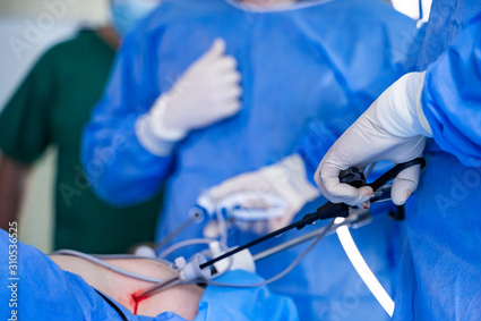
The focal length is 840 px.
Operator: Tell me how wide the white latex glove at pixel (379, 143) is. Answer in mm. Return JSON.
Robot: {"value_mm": 95}
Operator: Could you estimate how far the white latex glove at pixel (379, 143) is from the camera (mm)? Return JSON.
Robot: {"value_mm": 956}
